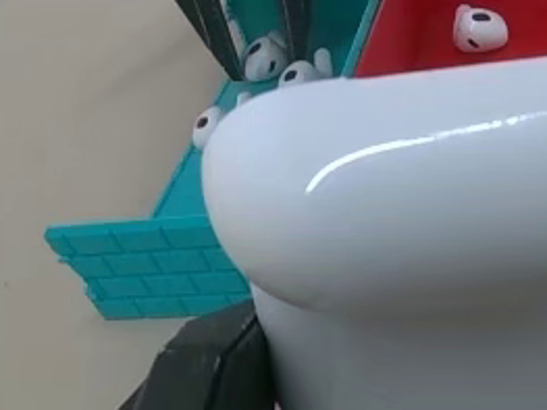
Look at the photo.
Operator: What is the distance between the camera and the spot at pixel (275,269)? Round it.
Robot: Close to 7 centimetres.
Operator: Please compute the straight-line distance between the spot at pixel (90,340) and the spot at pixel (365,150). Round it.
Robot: About 17 centimetres, straight-line.
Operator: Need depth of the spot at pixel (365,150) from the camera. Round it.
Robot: Close to 7 centimetres.
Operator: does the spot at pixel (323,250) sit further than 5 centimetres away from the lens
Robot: Yep
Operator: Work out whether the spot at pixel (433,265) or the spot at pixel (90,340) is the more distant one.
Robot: Probably the spot at pixel (90,340).
